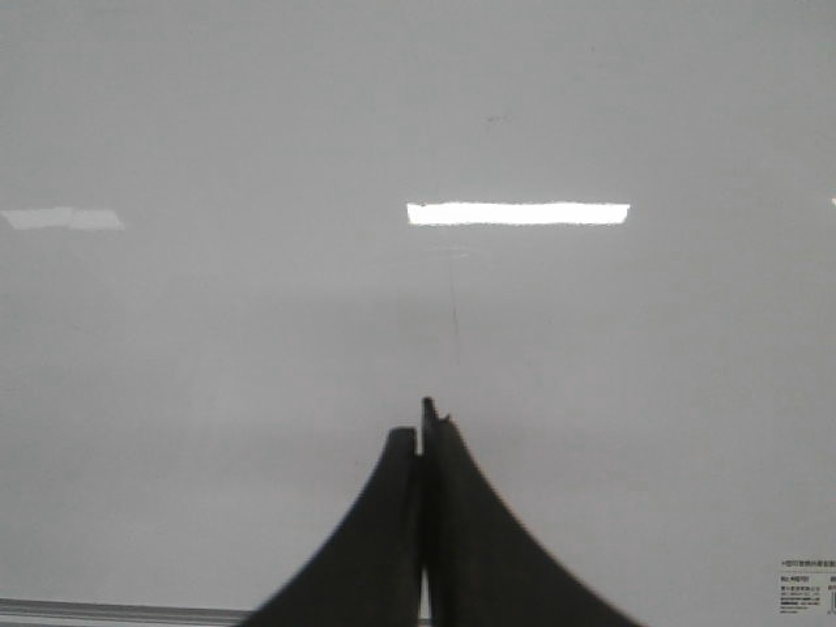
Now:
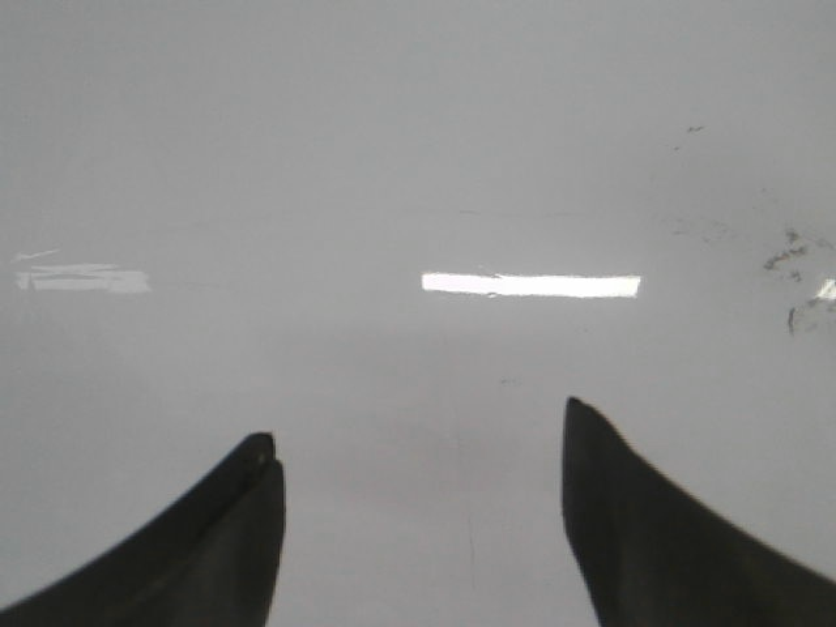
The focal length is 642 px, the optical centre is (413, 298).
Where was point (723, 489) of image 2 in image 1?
[756, 233]
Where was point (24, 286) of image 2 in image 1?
out of view
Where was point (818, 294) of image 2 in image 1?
out of view
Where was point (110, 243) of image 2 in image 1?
out of view
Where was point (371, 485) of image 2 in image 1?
[333, 250]
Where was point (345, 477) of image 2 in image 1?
[301, 242]
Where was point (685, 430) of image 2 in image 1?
[712, 164]
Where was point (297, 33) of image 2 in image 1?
out of view
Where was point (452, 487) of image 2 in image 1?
[431, 248]
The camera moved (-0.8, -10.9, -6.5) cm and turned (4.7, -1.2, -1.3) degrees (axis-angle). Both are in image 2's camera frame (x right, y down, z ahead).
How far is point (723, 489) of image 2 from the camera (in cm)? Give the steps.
In image 1: (756, 233)
Lens distortion: small
With the camera's turn undone = (756, 233) rotated by (-4.7, 1.2, 1.3) degrees = (773, 293)
Disparity in y = 293 - 489 = -196 px
Pixels from centre = 293 - 298 = -5 px
Depth = (focal length * move down - pixels from centre * move ahead) / disparity = (642 * (-10.9) - (-5) * (-6.5)) / (-196) = (-6997.8 - 32.5) / (-196) = -7030.3 / (-196) = 35.9 cm
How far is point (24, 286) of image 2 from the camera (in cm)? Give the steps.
In image 1: out of view, so can't triangulate
Estimated depth: about 40.4 cm
